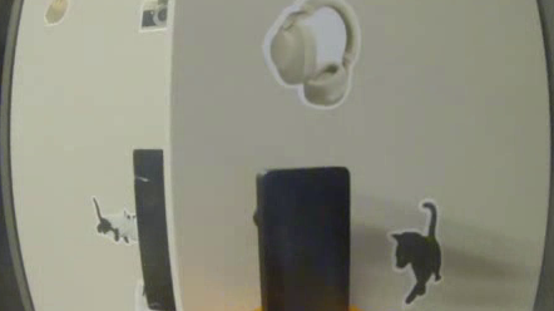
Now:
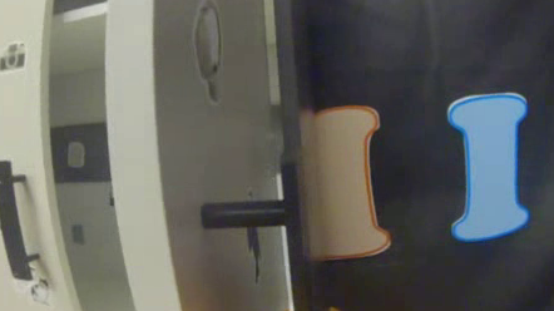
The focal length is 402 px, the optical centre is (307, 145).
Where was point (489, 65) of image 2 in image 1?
out of view
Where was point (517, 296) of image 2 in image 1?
out of view
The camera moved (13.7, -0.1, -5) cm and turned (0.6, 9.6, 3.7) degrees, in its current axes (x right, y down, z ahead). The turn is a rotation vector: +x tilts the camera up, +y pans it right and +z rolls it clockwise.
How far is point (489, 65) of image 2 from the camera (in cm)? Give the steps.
Match in image 1: out of view, so can't triangulate
Estimated depth ≈ 63.4 cm
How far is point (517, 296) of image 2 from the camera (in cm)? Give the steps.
Match in image 1: out of view, so can't triangulate
Estimated depth ≈ 67.0 cm
